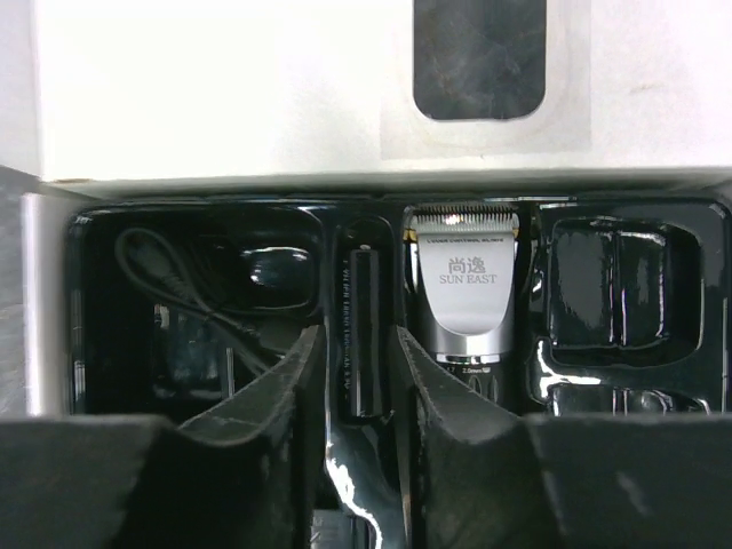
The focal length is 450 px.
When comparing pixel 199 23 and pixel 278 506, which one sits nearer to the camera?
pixel 278 506

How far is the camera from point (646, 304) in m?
0.169

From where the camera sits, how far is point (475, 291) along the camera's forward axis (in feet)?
0.568

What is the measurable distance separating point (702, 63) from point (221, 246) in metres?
0.194

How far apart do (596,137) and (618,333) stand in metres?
0.073

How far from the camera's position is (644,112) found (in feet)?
0.489

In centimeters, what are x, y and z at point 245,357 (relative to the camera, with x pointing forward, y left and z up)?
(18.7, 5.0, -3.4)

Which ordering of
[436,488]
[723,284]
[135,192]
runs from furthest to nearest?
[135,192]
[723,284]
[436,488]

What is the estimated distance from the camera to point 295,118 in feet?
0.525

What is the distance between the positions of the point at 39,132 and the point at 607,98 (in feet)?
0.676

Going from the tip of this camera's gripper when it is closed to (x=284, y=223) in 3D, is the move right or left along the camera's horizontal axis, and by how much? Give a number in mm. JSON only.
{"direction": "left", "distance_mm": 32}

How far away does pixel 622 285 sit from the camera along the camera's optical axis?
0.558 feet

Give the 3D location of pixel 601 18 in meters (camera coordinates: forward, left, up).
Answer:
(0.148, -0.079, 0.086)

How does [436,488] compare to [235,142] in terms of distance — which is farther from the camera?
[235,142]

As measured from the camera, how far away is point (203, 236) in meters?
0.194

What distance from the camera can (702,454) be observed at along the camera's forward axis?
3.2cm

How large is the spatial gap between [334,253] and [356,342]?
0.116ft

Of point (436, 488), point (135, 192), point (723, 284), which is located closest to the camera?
point (436, 488)

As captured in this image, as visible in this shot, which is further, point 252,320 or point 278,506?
point 252,320

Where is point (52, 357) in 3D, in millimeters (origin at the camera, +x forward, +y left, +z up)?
(175, 123, -32)

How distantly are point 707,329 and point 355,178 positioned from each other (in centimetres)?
13.6

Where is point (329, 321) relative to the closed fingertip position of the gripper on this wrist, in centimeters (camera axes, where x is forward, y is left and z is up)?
(2.5, 1.1, 0.3)

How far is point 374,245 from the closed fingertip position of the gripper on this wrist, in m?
0.040

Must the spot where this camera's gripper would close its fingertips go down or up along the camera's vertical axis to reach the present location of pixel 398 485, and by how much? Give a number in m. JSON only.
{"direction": "down", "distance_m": 0.060}

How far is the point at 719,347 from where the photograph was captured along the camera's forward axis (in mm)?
155

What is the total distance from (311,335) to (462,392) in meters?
0.057

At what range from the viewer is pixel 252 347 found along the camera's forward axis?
186 millimetres
